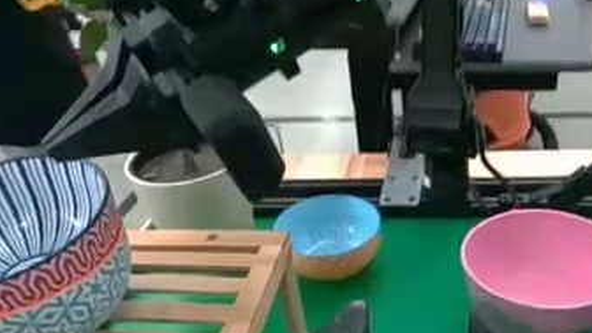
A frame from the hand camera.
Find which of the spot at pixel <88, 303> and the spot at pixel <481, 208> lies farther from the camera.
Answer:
spot at pixel <481, 208>
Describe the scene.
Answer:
Several bowls and a slatted wooden rack sit on and around a green surface, with a pale round container behind the rack. Black robotic equipment reaches across the top of the view. More dark equipment and a desk-like surface are visible in the background.
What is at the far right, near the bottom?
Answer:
A pink bowl
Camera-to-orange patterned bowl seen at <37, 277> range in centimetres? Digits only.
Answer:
30.2
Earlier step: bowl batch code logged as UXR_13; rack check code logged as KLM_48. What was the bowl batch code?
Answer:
The bowl batch code was UXR_13.
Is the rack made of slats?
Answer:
Yes, the rack has several wooden slats with gaps between them.
